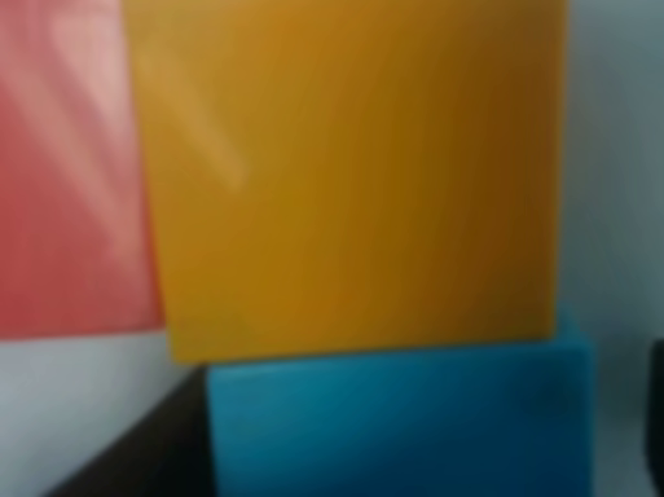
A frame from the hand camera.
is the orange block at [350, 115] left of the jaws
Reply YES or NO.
YES
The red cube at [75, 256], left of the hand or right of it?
Left
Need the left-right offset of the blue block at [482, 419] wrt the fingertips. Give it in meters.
Right by 0.004 m
